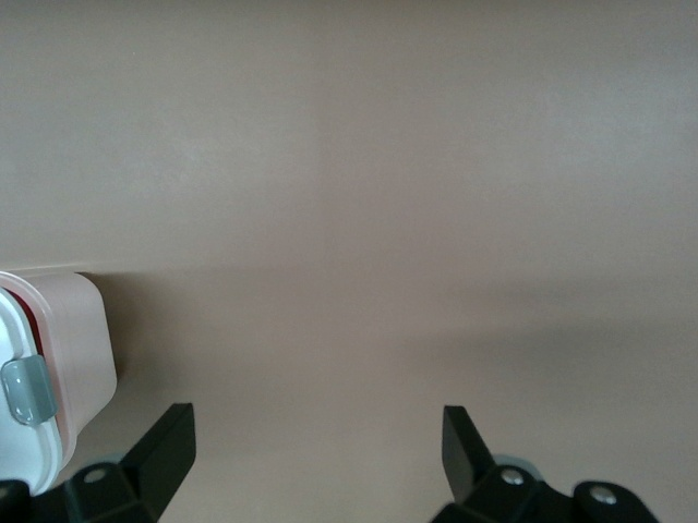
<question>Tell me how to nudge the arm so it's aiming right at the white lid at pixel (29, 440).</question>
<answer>32.4 centimetres to the left, then 15.8 centimetres down</answer>
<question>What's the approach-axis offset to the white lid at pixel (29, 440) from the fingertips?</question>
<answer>26.2 centimetres</answer>
